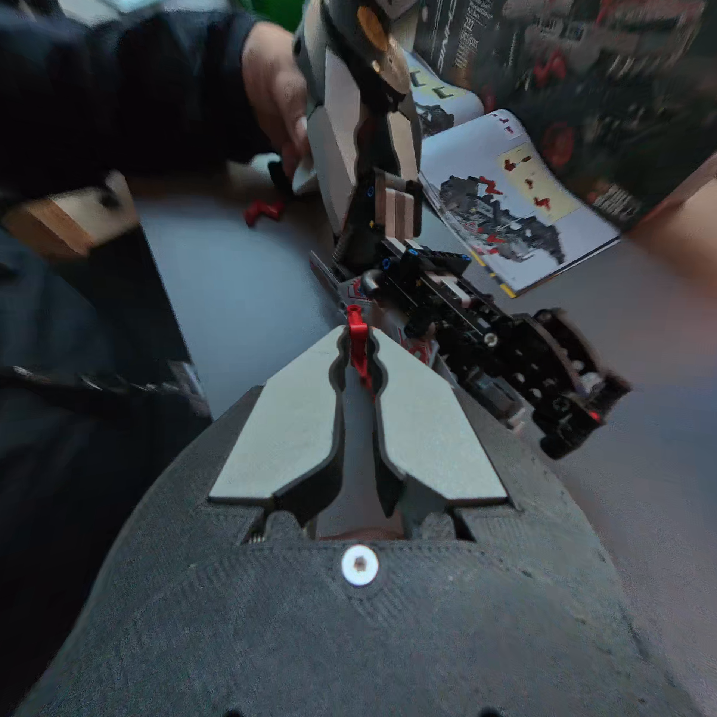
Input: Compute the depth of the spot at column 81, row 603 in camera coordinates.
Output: The depth is 0.211 m.
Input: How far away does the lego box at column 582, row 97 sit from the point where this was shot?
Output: I'd say 0.247 m.
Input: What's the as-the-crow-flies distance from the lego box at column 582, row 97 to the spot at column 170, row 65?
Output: 0.319 m
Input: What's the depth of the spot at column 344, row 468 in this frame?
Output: Approximately 0.189 m.
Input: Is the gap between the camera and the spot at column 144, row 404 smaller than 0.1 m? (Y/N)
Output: N
